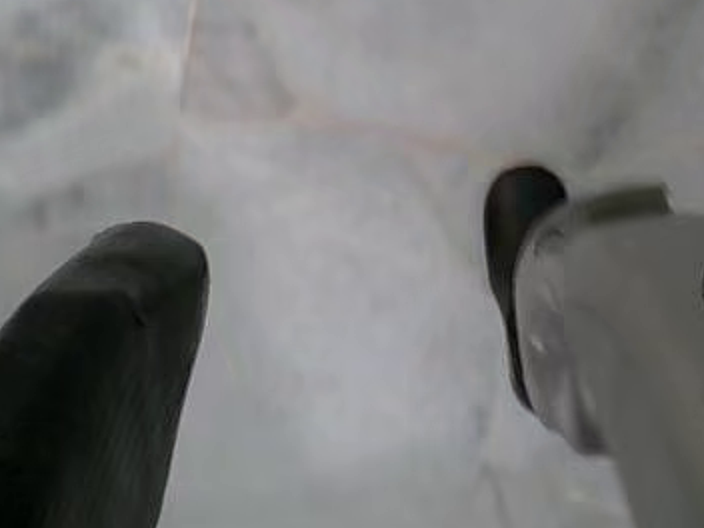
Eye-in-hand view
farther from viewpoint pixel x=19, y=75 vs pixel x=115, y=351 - pixel x=19, y=75
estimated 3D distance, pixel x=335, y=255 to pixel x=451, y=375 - 13 centimeters
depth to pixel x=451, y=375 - 66 centimeters
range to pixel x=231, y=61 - 65 centimeters
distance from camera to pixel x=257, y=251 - 67 centimeters
